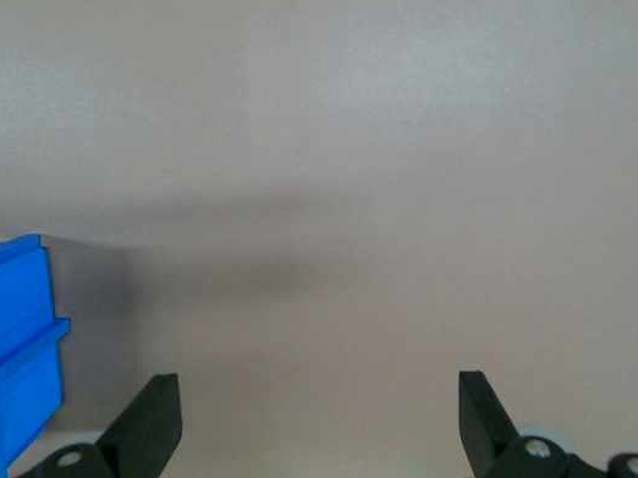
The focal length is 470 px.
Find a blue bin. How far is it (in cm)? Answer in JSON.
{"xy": [10, 330], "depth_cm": 53.1}
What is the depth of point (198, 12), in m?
0.56
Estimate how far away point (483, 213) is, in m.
0.61
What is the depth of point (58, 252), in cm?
61.2
